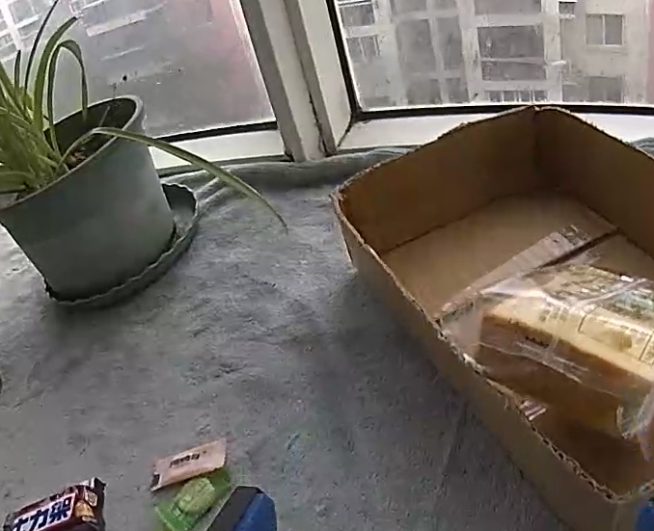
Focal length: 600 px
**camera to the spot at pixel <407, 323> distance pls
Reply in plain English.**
About 317 millimeters.

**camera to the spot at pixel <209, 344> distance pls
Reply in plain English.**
About 382 millimeters.

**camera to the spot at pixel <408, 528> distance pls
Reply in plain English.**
About 249 millimeters.

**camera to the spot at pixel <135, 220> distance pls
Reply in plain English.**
About 441 millimeters.

